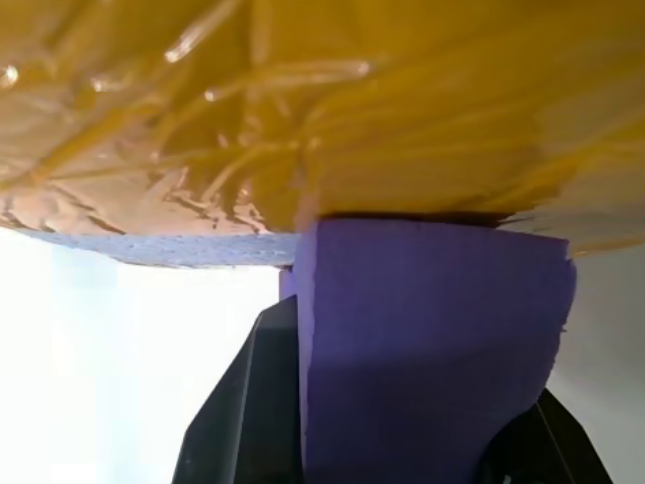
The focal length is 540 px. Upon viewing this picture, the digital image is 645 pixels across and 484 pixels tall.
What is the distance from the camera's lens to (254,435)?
60 mm

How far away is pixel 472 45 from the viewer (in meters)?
0.04

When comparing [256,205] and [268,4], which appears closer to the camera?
[268,4]

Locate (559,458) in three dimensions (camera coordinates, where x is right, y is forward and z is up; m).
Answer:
(0.028, 0.062, -0.026)

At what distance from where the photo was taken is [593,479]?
61 millimetres

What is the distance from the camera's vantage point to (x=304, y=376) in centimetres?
6.1

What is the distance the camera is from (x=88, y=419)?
2.469 ft

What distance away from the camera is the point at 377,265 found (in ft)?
0.19

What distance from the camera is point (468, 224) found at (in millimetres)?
63

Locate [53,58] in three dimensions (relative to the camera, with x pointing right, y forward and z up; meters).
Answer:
(-0.019, 0.038, 0.013)

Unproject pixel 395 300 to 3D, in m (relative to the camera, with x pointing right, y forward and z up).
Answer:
(0.008, 0.057, -0.006)

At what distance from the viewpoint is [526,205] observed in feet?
0.19

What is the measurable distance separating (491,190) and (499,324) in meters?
0.01

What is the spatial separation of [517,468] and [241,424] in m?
0.03

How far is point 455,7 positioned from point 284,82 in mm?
13

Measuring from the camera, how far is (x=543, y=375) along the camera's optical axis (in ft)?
0.21

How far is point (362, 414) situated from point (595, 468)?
0.03 m

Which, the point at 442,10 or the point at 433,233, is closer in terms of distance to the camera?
the point at 442,10
